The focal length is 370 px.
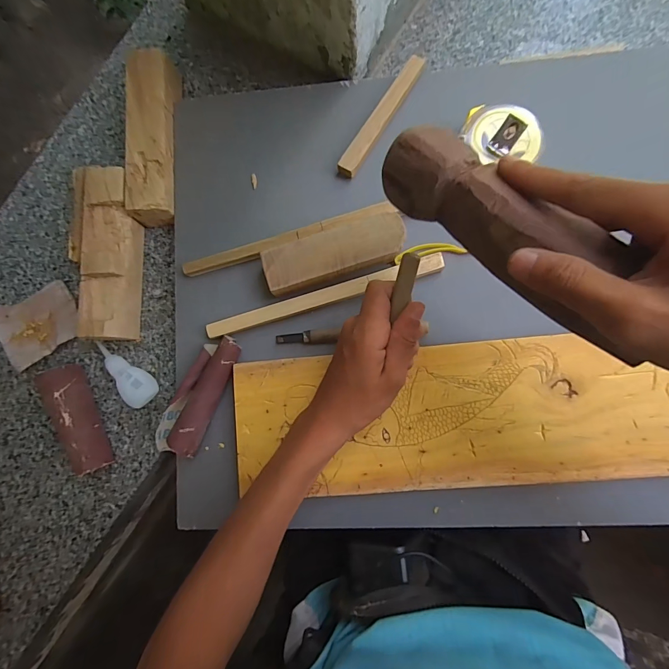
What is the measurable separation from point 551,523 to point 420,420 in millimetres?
136

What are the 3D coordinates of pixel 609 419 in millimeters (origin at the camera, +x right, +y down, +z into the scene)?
(212, 65, 281)

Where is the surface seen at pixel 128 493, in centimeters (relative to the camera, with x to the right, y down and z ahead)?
(-19.6, 15.1, 34.8)

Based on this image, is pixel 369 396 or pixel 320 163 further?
pixel 320 163

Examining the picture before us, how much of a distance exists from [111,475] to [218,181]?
0.981ft

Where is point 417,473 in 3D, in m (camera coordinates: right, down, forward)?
(0.066, 0.110, 0.290)

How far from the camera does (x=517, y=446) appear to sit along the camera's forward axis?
0.28 meters

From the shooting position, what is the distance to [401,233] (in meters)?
0.30

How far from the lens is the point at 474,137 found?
301 mm

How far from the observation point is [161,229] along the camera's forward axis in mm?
368

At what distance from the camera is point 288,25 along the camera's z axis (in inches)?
12.91

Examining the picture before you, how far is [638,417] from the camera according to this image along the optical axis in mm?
278

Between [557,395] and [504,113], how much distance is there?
23.1cm

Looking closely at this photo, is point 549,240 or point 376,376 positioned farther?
point 376,376

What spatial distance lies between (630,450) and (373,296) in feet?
0.76

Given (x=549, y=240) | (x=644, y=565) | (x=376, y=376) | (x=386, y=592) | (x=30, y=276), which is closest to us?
(x=549, y=240)

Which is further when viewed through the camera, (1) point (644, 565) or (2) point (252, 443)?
(1) point (644, 565)

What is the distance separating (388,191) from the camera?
8.24 inches

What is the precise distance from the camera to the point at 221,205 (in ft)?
1.12

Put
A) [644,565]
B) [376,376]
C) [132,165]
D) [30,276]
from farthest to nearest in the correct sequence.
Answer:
[644,565] > [30,276] > [132,165] > [376,376]

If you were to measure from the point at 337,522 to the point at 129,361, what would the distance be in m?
0.25

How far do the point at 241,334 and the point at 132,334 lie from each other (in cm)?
11.0

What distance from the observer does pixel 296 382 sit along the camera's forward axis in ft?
1.00
